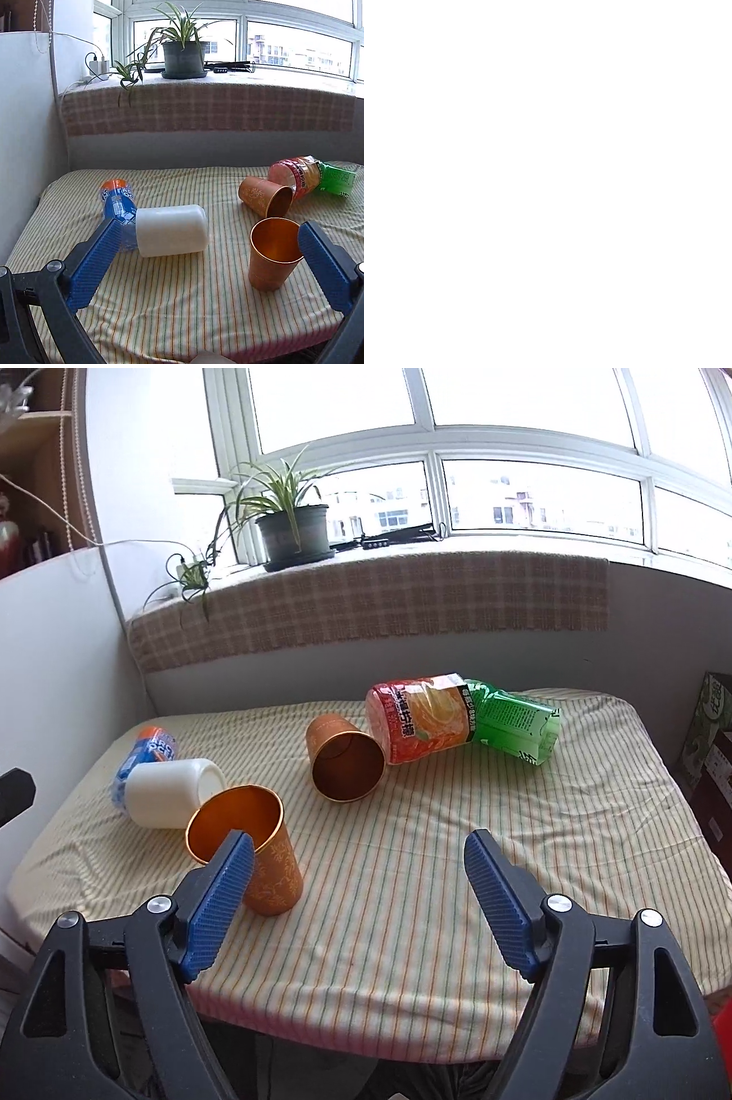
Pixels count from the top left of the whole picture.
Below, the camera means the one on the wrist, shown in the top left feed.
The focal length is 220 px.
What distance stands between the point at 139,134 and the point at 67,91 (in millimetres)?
263

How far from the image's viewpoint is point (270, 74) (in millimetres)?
739

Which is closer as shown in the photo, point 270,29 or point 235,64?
point 235,64

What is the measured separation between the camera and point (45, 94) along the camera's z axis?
486mm

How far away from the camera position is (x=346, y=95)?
488 mm

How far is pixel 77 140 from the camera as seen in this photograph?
600mm

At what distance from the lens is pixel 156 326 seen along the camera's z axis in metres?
0.220

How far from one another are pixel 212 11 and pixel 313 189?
1.108 metres

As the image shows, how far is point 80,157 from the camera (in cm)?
62.8

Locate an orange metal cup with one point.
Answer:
[268,255]

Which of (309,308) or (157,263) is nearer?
(309,308)

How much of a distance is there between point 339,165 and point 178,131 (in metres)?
0.455

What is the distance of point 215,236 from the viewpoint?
34.0cm

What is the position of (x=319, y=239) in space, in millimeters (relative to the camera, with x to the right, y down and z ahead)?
(63, 29, 85)

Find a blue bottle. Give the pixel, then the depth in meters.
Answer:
(117, 200), 0.335 meters

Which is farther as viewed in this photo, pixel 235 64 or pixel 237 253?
pixel 235 64

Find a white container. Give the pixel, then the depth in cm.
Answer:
[170, 231], 27.9 cm

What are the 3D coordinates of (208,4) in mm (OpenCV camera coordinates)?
(120, -975, 906)

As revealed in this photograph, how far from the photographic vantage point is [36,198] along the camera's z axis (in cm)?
48.3

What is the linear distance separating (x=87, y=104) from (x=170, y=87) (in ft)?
0.791
